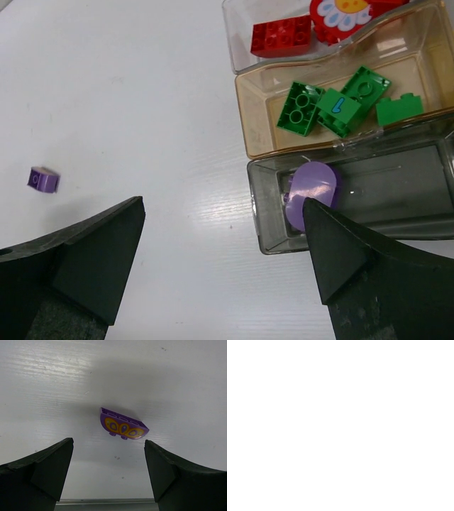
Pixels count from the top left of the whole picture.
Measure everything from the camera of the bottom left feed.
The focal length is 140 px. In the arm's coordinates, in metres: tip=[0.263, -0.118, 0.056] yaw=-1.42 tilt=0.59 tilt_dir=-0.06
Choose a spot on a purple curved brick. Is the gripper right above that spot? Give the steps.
Purple curved brick: pixel (122, 426)
Spot straight below the gripper: (104, 428)
Error right in the picture: about 0.020 m
Error up in the picture: about 0.010 m
Picture right, in the arm's axes = (cos(yaw), sin(yaw)) = (cos(-1.42), sin(-1.42)) = (0.150, -0.989)
Picture up, in the arm's axes = (-sin(yaw), cos(yaw)) = (0.989, 0.150)
Move = error right * picture right + error up * picture up = 0.020 * (0.150, -0.989) + 0.010 * (0.989, 0.150) = (0.013, -0.018) m
Goal = tip + move = (0.263, -0.118) + (0.013, -0.018) = (0.276, -0.136) m
Distance to move = sqrt(0.013^2 + (-0.018)^2) = 0.022 m
Lined up (within 0.02 m)? 0.022 >= 0.02, so no
